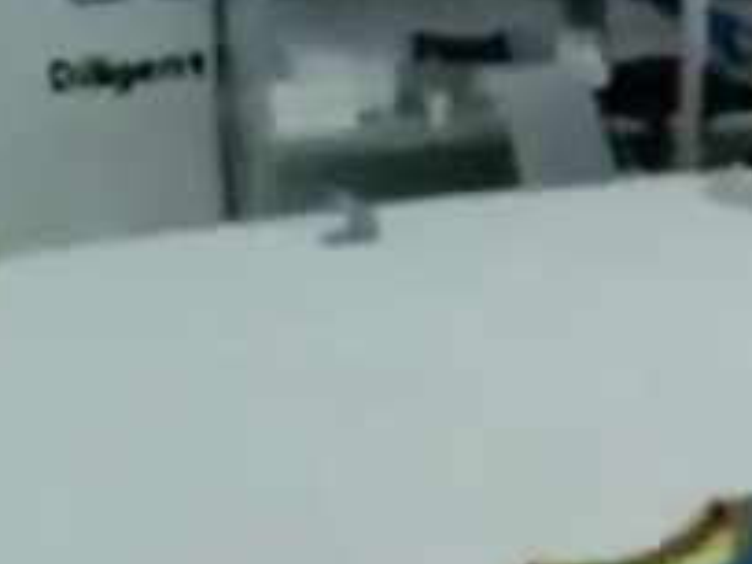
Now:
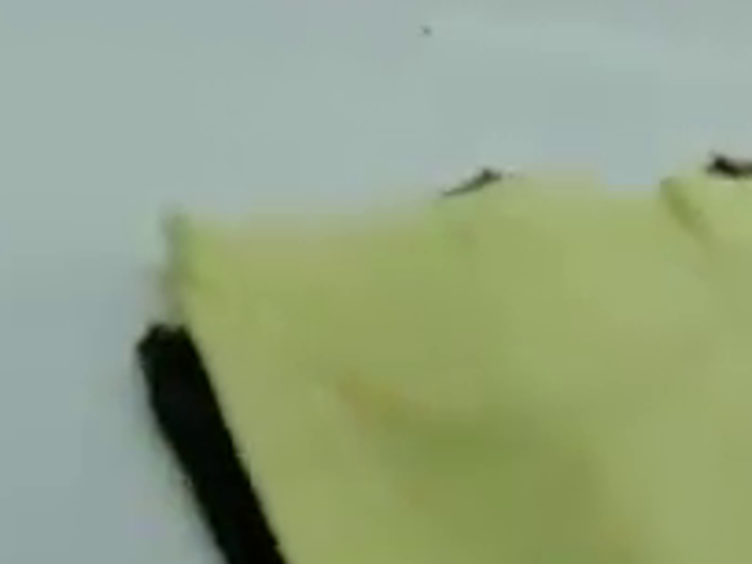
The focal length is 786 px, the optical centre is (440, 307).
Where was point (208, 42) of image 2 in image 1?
[305, 440]
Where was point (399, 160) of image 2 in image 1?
[465, 548]
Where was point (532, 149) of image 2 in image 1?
[566, 515]
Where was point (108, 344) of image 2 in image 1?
out of view
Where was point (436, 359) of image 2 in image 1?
out of view
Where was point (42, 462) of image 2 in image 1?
out of view
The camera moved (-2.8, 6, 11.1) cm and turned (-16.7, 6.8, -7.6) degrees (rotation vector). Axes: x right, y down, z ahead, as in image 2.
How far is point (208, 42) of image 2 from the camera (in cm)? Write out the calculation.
Same point in image 1: (305, 440)
Lens distortion: too large to triangulate
Estimated depth ≈ 36.7 cm
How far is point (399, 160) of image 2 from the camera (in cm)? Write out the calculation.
Same point in image 1: (465, 548)
Lens distortion: too large to triangulate
Estimated depth ≈ 29.1 cm
